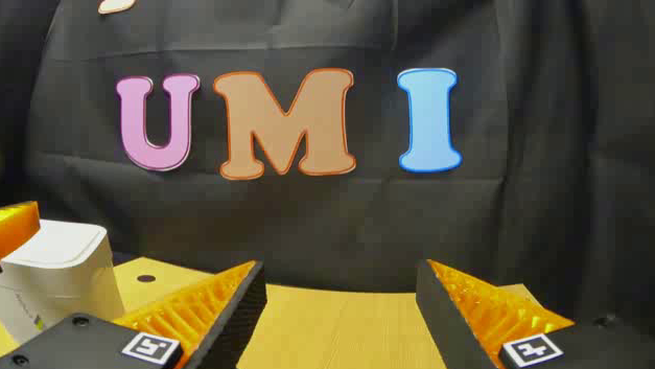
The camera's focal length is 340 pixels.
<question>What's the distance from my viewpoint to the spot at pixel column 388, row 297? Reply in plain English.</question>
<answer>The distance from the camera to the spot at pixel column 388, row 297 is 31.3 inches.</answer>
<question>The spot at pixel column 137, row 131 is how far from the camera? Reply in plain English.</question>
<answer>The spot at pixel column 137, row 131 is at a depth of 35.3 inches.</answer>
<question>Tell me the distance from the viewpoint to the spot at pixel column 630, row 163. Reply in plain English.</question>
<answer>The spot at pixel column 630, row 163 appears at a camera distance of 25.3 inches.</answer>
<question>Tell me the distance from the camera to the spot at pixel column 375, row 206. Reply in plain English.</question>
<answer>Seen from the camera, the spot at pixel column 375, row 206 lies at a depth of 33.5 inches.</answer>
